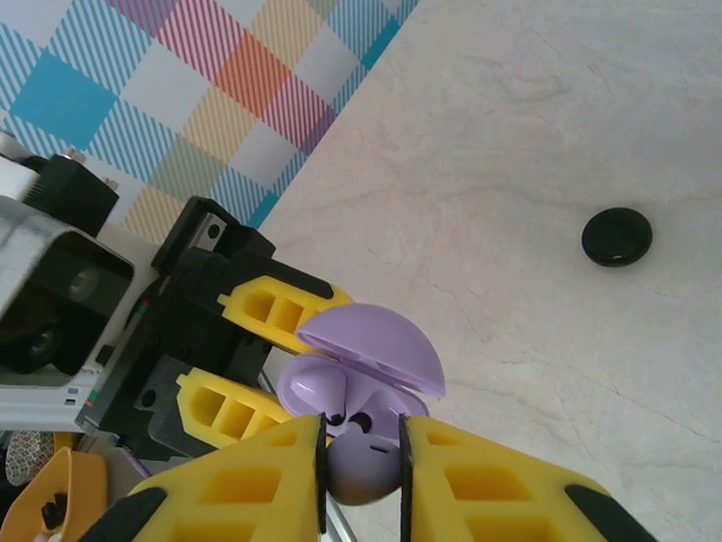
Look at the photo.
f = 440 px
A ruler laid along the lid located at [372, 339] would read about 0.039m.
